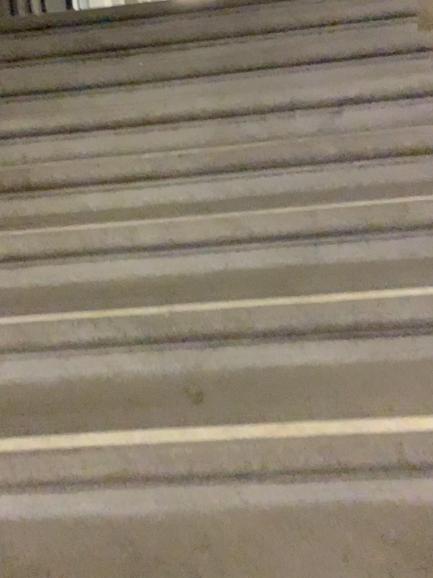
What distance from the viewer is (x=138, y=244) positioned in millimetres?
1865

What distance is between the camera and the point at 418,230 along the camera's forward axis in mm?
1846

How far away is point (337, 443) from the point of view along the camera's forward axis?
132 centimetres

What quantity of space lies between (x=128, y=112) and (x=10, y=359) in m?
1.10

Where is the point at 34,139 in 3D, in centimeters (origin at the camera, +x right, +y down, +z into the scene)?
(-61, -50, 233)

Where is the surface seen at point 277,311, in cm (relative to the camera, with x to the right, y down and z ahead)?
(14, 5, 161)

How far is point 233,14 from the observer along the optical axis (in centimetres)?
297

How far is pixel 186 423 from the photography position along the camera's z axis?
4.56ft

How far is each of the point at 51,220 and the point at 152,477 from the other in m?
0.90

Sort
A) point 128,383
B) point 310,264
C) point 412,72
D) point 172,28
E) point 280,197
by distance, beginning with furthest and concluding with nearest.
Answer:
point 172,28
point 412,72
point 280,197
point 310,264
point 128,383

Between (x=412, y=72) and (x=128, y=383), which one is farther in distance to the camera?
(x=412, y=72)

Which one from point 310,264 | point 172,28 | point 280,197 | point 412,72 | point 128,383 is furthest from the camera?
point 172,28

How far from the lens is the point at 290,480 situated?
135 centimetres

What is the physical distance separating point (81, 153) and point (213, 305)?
2.84 feet

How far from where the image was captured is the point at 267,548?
124cm

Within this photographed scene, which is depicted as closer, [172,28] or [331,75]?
[331,75]

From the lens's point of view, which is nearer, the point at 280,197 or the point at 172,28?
the point at 280,197

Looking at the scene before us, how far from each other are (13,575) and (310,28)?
230cm

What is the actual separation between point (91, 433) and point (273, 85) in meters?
1.52

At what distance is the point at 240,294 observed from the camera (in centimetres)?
168

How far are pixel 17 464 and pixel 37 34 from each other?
7.73 feet

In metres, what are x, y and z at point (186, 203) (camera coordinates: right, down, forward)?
(-0.08, -0.24, 1.99)

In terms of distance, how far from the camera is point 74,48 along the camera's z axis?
2977mm
